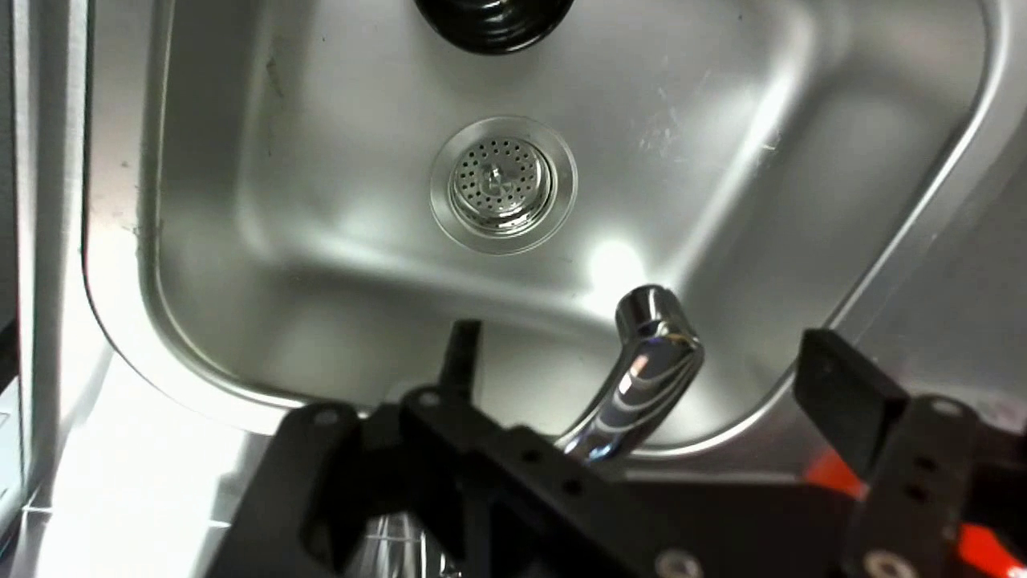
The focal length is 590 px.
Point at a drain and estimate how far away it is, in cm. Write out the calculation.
Location: (504, 177)
Edge pixels: (430, 185), (575, 185)
Span in the image = 575 - 430 = 145 px
Real span: about 12.1 cm
Depth = focal length * real span / span in the image = 590 * 12.1 / 145 = 49.2 cm
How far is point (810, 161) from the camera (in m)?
0.482
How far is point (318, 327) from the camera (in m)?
0.446
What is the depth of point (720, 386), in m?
0.522
